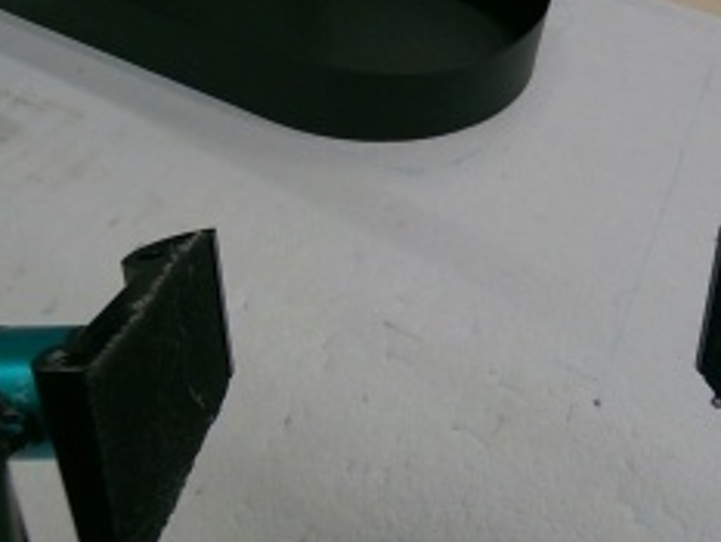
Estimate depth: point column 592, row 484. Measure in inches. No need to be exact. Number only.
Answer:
7
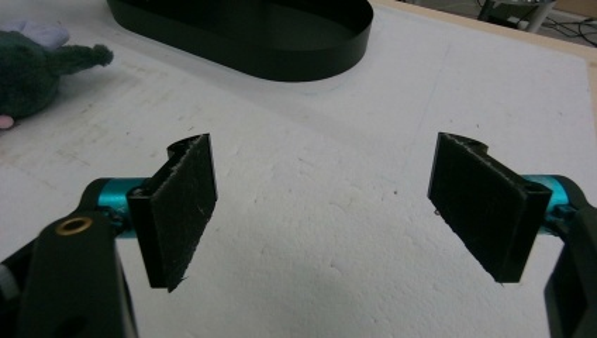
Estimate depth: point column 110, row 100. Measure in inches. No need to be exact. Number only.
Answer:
9
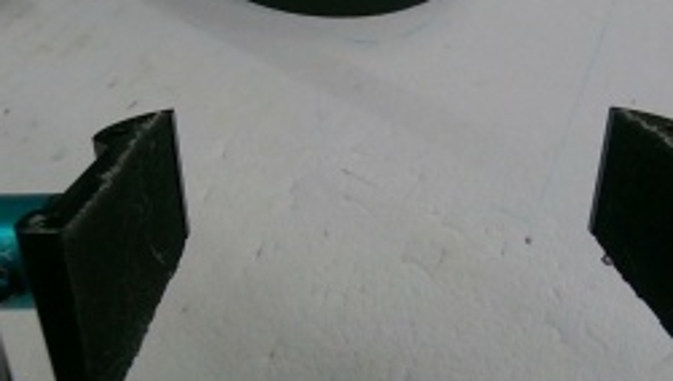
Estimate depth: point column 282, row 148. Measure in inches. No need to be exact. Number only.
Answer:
8
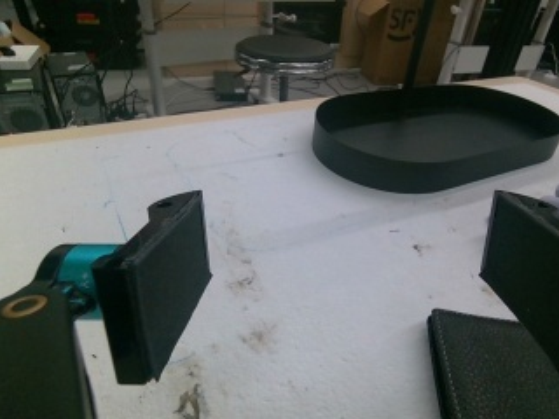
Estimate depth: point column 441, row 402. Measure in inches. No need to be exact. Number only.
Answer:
6
